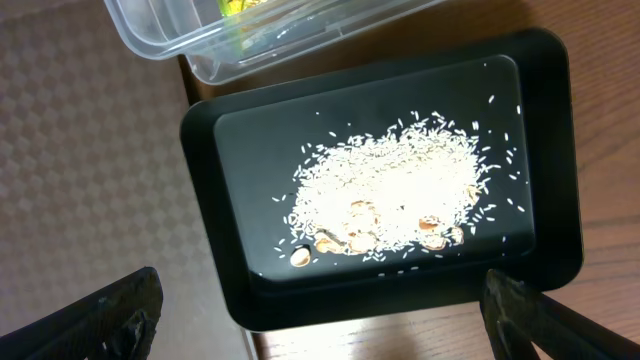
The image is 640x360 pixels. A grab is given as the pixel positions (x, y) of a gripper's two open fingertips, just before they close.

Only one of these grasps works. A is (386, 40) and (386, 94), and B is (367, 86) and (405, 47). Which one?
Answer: A

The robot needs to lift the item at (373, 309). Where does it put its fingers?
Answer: [[341, 50], [354, 104]]

